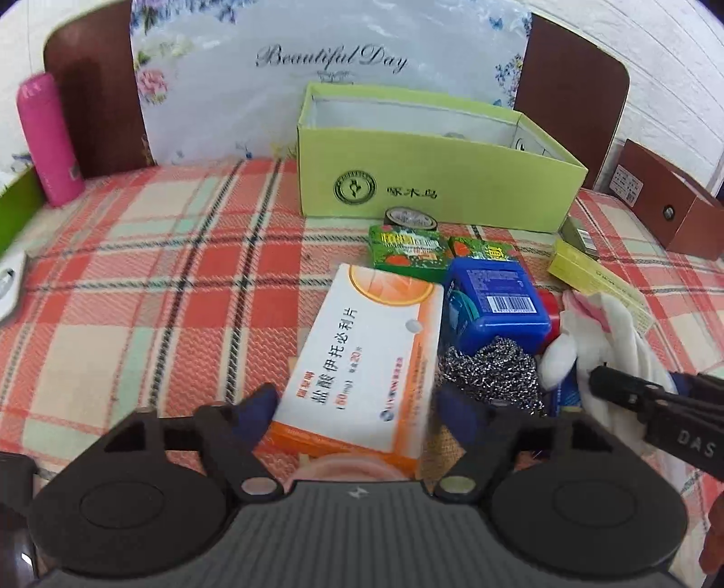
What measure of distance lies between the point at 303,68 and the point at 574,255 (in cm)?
35.1

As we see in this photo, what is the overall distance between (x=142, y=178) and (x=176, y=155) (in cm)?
5.7

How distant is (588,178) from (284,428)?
580mm

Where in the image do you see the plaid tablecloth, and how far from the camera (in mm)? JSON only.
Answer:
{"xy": [158, 290], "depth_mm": 226}

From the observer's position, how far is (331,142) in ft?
0.78

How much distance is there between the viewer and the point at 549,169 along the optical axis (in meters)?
0.26

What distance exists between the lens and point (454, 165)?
0.26 meters

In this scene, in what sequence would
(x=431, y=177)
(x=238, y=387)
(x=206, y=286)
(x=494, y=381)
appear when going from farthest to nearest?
(x=431, y=177) → (x=206, y=286) → (x=238, y=387) → (x=494, y=381)

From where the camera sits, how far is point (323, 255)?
0.861 feet

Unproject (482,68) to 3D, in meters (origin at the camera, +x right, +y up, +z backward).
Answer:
(0.154, 0.292, -0.317)

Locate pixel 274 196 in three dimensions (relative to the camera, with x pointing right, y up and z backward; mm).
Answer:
(-82, 108, -312)

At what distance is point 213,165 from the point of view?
0.36 meters

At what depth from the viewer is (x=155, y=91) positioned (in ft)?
0.95

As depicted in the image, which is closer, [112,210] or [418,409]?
[418,409]

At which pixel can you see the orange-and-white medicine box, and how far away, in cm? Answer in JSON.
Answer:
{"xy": [362, 358], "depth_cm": 16.0}

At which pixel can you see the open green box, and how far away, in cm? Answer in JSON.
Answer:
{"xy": [435, 181], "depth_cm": 27.0}

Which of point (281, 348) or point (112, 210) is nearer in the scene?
point (281, 348)

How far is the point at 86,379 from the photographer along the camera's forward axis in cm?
17.0

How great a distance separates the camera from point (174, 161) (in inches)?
14.67

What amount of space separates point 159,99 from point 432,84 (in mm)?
333
